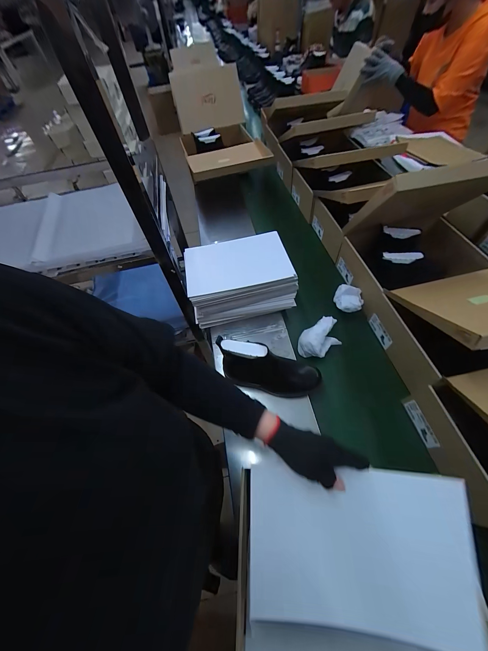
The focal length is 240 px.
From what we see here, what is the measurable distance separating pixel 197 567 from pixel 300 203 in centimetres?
126.0

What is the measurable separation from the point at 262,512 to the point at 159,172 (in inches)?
40.66

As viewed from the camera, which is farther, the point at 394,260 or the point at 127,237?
the point at 127,237

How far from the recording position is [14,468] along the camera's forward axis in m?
0.40

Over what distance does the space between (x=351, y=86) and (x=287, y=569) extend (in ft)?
6.10

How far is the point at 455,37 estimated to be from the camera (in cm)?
107.1

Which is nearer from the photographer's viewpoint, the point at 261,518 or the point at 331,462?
the point at 331,462

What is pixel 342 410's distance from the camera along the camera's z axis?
62.1 cm

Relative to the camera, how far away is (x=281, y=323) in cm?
74.0

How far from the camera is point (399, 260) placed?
68.7 cm

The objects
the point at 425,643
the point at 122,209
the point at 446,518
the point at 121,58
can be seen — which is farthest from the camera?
the point at 122,209

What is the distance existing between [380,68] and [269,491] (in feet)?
5.55

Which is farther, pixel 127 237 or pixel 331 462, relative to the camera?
pixel 127 237

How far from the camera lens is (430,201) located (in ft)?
2.11

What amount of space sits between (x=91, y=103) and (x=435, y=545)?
84.1 cm

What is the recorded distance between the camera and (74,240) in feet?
2.98

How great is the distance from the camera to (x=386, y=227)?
0.76 m

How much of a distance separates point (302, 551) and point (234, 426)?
0.752 ft

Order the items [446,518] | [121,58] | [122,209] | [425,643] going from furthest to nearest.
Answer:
[122,209] → [121,58] → [446,518] → [425,643]

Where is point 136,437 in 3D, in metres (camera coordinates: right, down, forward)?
(-0.212, 0.219, 0.468)

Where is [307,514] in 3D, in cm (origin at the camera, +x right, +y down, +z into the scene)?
(11.0, 32.8, 41.3)

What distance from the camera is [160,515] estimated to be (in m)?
0.41

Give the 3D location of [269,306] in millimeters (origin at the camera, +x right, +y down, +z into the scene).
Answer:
(79, -59, 733)
